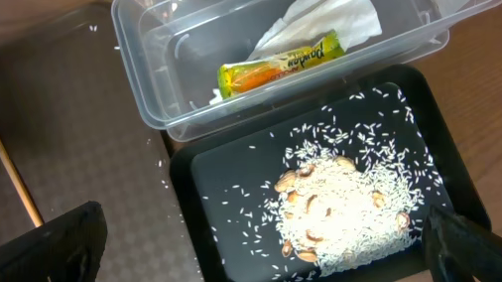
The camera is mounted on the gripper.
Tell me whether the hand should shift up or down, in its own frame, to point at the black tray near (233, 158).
down
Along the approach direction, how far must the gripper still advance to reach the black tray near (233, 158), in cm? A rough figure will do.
~23 cm
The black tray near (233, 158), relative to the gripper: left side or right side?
left
